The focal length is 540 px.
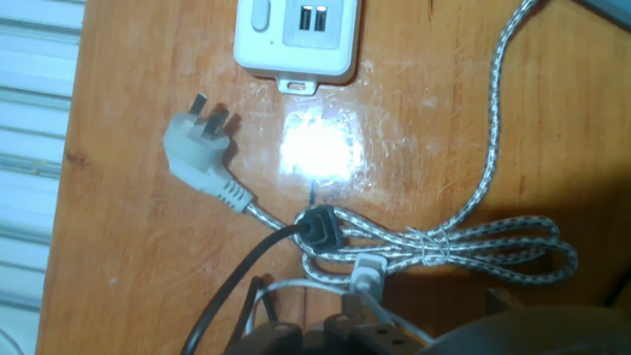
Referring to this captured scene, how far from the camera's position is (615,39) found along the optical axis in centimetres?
32.3

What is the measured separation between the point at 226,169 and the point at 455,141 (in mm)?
145

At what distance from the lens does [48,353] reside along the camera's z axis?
0.36 meters

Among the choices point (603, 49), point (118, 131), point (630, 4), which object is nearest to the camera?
point (630, 4)

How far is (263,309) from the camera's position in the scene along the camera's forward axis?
0.35m

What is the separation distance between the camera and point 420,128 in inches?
13.25

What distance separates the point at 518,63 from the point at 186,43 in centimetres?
20.9

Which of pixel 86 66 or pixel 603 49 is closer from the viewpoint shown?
pixel 603 49

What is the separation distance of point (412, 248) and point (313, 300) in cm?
7.4

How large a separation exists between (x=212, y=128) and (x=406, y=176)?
0.399 ft

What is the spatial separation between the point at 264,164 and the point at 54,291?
16.2 cm

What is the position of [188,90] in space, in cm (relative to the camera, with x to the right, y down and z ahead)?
(-8.2, -5.6, 35.5)

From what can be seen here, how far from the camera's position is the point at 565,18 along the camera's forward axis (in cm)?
32.7

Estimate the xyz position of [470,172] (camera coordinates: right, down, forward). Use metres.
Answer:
(0.095, -0.003, 0.332)

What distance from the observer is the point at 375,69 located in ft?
1.12

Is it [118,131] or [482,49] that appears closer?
[482,49]

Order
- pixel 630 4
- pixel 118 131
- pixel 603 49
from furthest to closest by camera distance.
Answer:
pixel 118 131 > pixel 603 49 > pixel 630 4

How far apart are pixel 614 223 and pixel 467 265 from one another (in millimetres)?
93

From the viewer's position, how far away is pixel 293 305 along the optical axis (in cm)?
34.4

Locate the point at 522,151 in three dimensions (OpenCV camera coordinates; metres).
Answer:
(0.126, -0.016, 0.329)

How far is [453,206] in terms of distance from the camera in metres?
0.33

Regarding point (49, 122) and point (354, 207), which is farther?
point (49, 122)

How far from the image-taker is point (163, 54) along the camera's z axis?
357 mm
